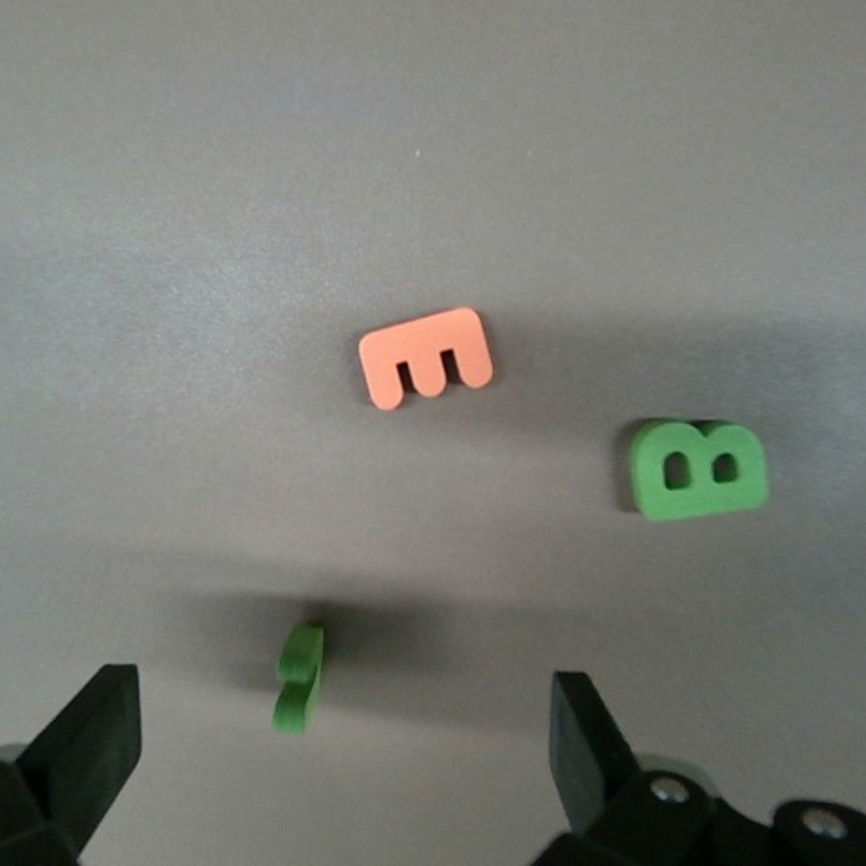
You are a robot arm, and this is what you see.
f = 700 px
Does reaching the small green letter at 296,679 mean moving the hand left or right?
left

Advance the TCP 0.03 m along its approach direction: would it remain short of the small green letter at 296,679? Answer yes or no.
no

